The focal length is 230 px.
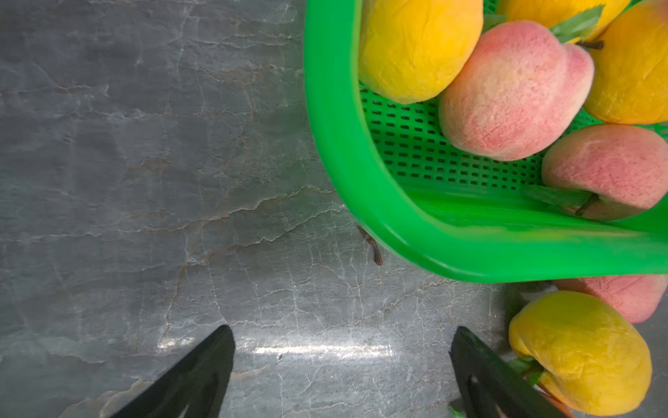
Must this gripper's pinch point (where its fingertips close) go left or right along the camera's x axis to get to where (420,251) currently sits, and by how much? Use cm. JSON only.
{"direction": "right", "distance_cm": 2.4}

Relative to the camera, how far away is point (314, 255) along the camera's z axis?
0.156 metres

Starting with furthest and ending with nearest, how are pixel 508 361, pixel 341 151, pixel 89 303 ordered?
pixel 508 361 → pixel 89 303 → pixel 341 151

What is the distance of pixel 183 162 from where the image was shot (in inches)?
5.24

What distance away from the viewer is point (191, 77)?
135 millimetres

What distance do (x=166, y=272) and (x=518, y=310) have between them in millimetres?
282

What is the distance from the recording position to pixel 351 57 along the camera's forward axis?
65mm

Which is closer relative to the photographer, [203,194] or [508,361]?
[203,194]

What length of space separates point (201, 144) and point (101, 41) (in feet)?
0.216

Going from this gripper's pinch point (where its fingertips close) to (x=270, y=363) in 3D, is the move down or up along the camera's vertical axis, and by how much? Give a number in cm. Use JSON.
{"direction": "down", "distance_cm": 4.1}

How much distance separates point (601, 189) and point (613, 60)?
0.279 feet

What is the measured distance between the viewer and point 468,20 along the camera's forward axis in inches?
4.40

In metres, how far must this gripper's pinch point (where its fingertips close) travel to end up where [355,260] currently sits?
0.073

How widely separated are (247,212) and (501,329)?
23.5cm

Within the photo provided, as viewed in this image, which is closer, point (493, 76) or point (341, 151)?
point (341, 151)

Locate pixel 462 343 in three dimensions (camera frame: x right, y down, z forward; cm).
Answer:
(4.6, 4.8, 8.6)

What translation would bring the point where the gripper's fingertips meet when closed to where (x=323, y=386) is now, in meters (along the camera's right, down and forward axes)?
(-0.011, 0.063, 0.062)

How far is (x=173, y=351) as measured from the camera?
0.130 meters

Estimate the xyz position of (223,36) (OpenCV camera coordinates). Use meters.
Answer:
(-0.070, -0.096, 0.141)

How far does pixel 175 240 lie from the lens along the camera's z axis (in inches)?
5.18

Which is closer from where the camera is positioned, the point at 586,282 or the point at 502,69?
the point at 502,69

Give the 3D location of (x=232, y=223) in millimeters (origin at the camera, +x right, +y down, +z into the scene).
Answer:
(-64, 10, 141)

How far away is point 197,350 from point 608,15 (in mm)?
287

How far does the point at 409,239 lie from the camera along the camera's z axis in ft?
0.228

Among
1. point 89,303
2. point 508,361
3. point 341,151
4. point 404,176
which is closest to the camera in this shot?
point 341,151

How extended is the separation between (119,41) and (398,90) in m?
0.153

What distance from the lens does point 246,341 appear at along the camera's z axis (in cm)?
14.2
